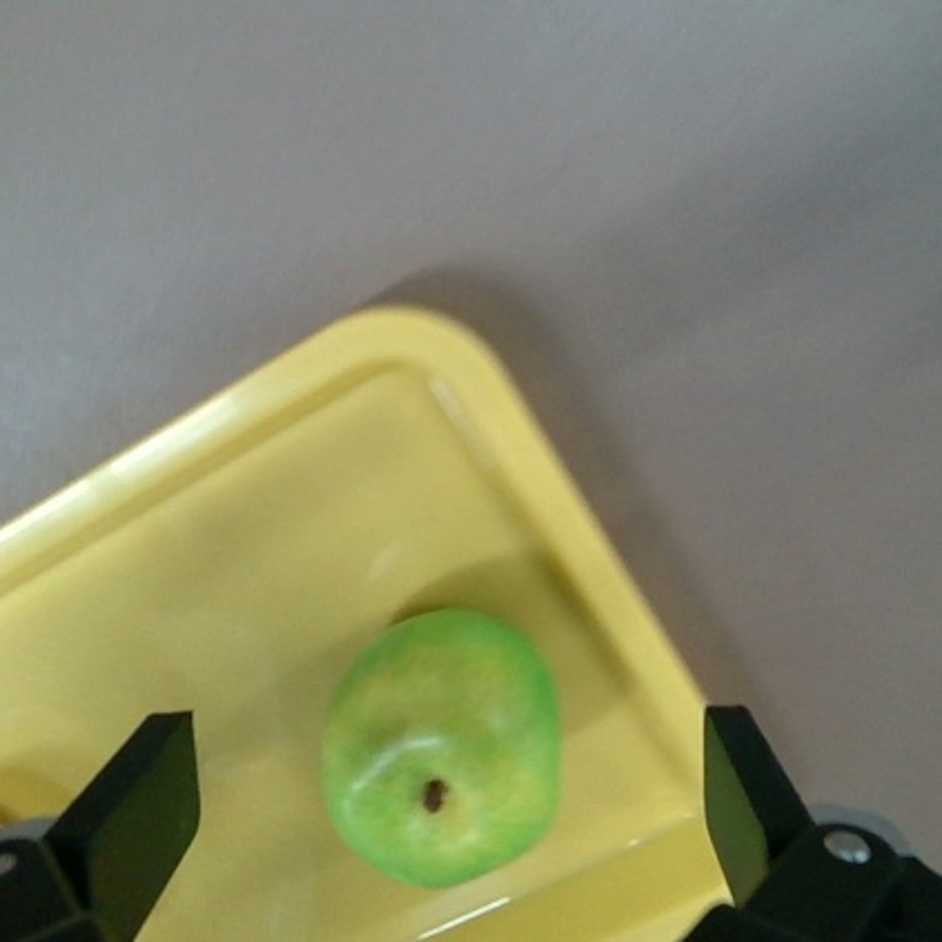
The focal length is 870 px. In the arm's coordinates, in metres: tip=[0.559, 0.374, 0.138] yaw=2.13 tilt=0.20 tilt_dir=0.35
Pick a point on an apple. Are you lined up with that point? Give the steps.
Apple: pixel (442, 747)
Spot straight below the gripper: (488, 465)
Gap right in the image ≈ -0.011 m
Gap up in the image ≈ -0.064 m
Image right, in the arm's axes = (cos(yaw), sin(yaw)) = (cos(2.13), sin(2.13)) = (-0.531, 0.848)
Image up, in the arm's axes = (-sin(yaw), cos(yaw)) = (-0.848, -0.531)
Move = gap right × image right + gap up × image up = -0.011 × (-0.531, 0.848) + (-0.064) × (-0.848, -0.531) = (0.060, 0.025) m
Goal = tip + move = (0.559, 0.374) + (0.060, 0.025) = (0.619, 0.399) m
Length of the move = √(0.060² + 0.025²) = 0.065 m
Lined up (within 0.02 m)? 0.065 ≥ 0.02, so no
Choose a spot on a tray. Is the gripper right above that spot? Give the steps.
Tray: pixel (125, 542)
Spot straight below the gripper: (488, 465)
Gap right in the image ≈ -0.129 m
Gap up in the image ≈ -0.028 m
Image right, in the arm's axes = (cos(yaw), sin(yaw)) = (cos(2.13), sin(2.13)) = (-0.531, 0.848)
Image up, in the arm's axes = (-sin(yaw), cos(yaw)) = (-0.848, -0.531)
Move = gap right × image right + gap up × image up = -0.129 × (-0.531, 0.848) + (-0.028) × (-0.848, -0.531) = (0.092, -0.095) m
Goal = tip + move = (0.559, 0.374) + (0.092, -0.095) = (0.651, 0.279) m
Length of the move = √(0.092² + (-0.095)²) = 0.132 m
Lined up (within 0.02 m)? 0.132 ≥ 0.02, so no
